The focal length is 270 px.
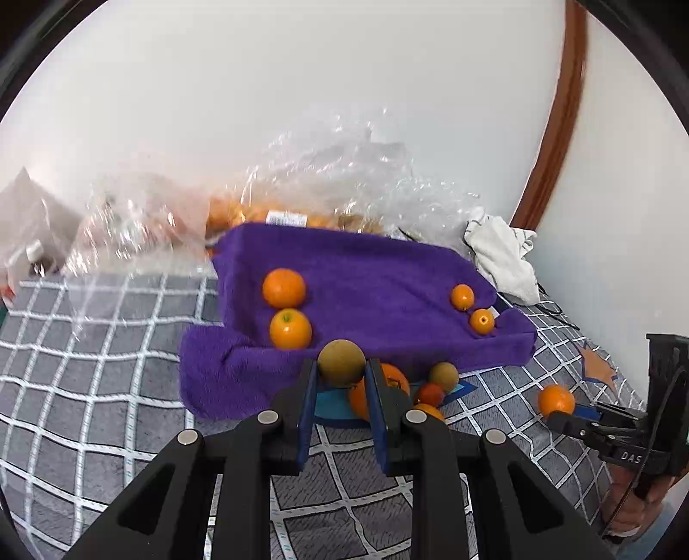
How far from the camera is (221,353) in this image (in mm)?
144

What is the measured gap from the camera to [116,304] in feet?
0.594

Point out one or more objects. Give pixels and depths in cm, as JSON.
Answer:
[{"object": "purple towel", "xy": [379, 276], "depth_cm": 33.8}, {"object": "green fruit", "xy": [341, 363], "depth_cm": 11.3}]

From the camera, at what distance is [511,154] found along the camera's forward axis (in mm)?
488

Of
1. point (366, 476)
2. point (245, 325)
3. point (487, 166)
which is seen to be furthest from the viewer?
point (487, 166)

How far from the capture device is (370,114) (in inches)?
14.63

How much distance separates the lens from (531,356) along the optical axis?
27.1cm

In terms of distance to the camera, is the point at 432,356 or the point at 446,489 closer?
the point at 446,489

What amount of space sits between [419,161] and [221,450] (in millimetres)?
533

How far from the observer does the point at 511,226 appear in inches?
24.86

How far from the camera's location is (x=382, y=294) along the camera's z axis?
0.305 metres

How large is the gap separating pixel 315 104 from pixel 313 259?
0.850ft

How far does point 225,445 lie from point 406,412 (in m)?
0.058

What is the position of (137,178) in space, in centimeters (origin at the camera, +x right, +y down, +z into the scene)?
(-25.1, -14.8, 23.0)

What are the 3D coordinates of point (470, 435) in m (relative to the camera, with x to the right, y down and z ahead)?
(0.041, 0.043, 0.069)

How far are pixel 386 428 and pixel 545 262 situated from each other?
29.57 inches

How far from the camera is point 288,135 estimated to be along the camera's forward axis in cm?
34.6

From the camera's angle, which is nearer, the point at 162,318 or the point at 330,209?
the point at 162,318
